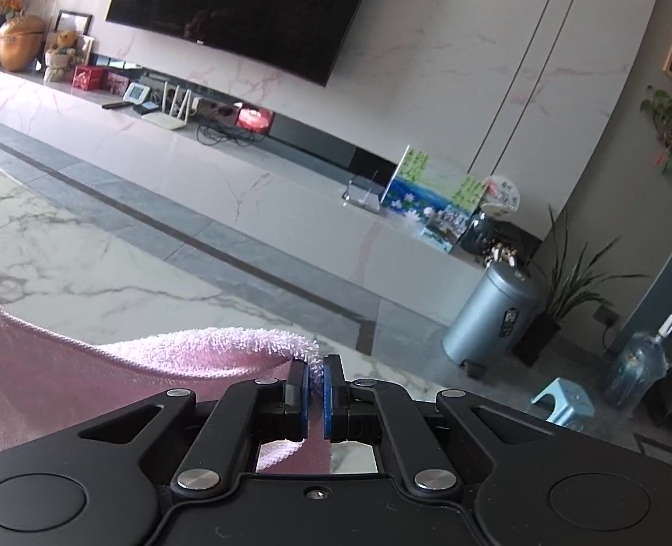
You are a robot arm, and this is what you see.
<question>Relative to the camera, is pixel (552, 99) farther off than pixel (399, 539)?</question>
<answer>yes</answer>
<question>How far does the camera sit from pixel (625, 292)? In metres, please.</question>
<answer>Somewhere near 1.8m.</answer>
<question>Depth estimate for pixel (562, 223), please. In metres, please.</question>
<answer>About 1.7m.</answer>
